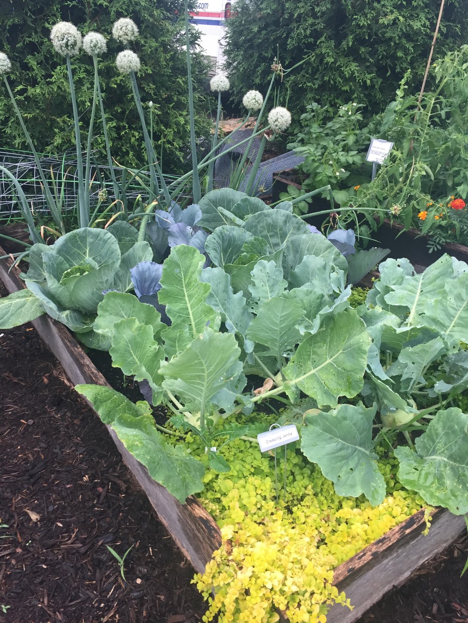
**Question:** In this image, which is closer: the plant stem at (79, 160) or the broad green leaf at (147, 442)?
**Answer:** broad green leaf

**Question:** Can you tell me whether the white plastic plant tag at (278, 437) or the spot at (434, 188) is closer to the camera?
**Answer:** white plastic plant tag at (278, 437)

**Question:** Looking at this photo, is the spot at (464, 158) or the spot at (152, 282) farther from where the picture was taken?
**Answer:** spot at (464, 158)

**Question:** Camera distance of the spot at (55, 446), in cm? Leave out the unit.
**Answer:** 158

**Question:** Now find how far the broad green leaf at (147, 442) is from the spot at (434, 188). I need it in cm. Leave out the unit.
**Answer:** 202

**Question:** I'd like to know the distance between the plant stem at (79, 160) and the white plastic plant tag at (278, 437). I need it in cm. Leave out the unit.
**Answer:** 113

